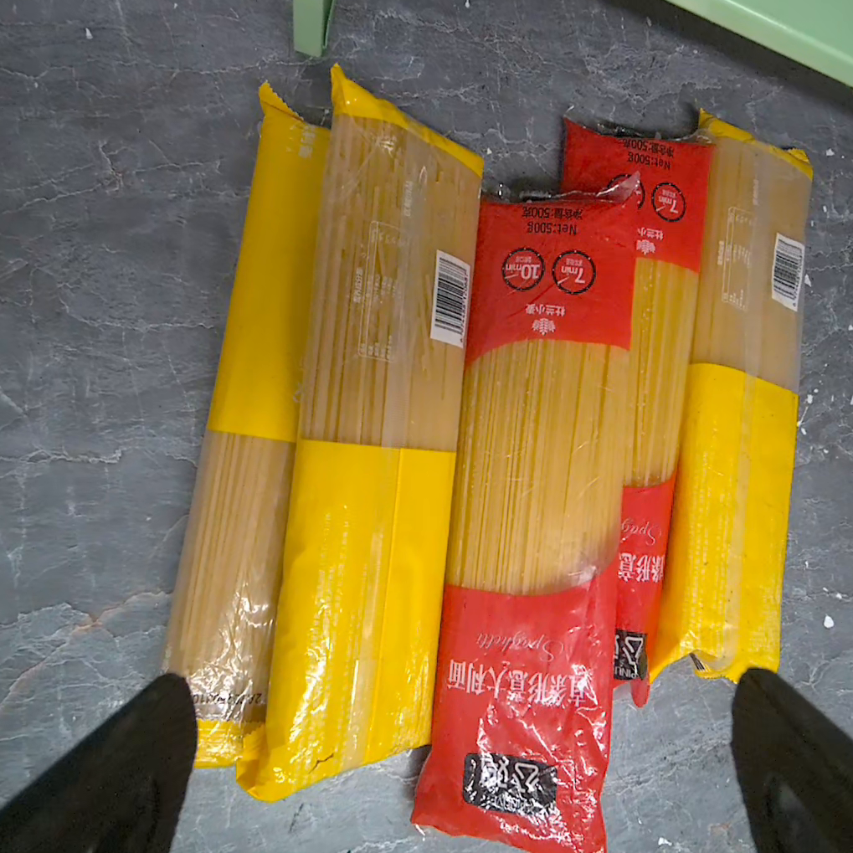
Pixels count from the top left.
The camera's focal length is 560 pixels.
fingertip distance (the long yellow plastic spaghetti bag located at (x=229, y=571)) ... 6.5 inches
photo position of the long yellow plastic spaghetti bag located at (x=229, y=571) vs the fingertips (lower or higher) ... higher
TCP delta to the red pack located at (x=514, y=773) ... right 0.8 inches, then down 6.2 inches, then forward 3.4 inches
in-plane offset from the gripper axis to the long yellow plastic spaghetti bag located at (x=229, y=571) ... left 3.8 inches, then down 2.9 inches
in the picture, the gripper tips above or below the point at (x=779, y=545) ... below
